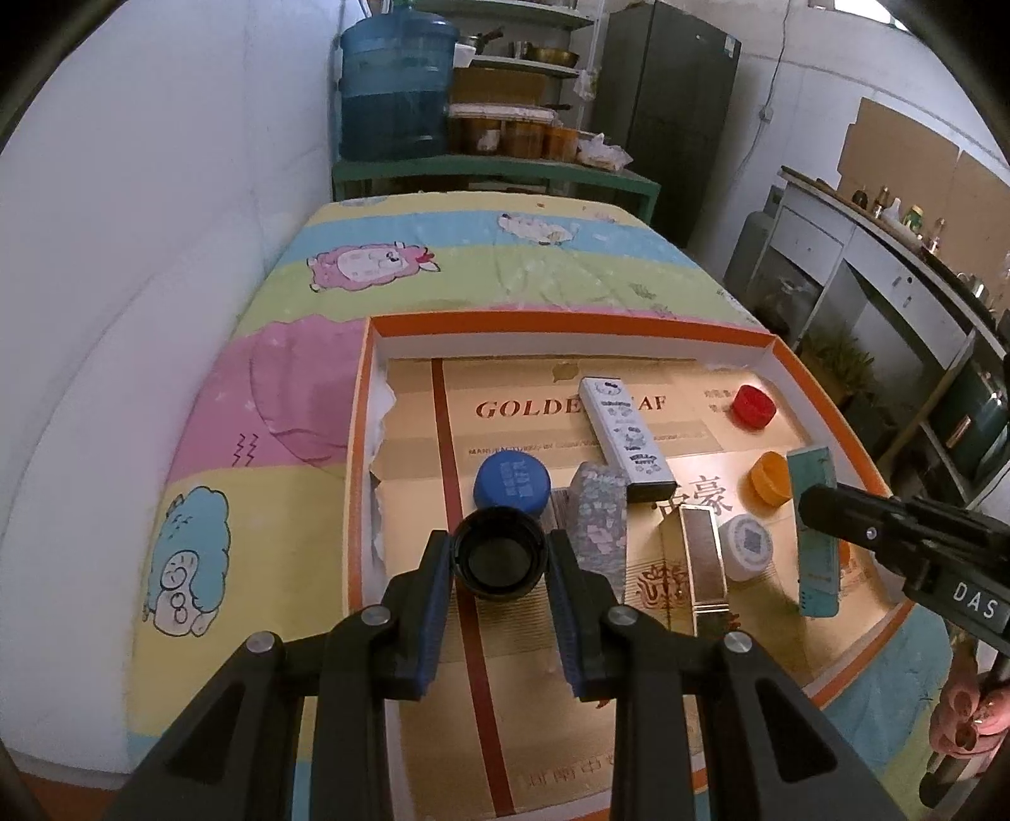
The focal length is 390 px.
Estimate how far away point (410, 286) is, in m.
0.280
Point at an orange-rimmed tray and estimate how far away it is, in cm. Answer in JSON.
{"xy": [569, 323], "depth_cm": 21.5}
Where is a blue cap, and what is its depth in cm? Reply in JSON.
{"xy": [512, 484], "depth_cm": 14.5}
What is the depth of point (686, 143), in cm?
138.4
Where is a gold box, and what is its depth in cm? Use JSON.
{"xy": [698, 569], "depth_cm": 12.7}
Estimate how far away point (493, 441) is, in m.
0.182
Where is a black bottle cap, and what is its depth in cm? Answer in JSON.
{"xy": [499, 559], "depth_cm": 12.3}
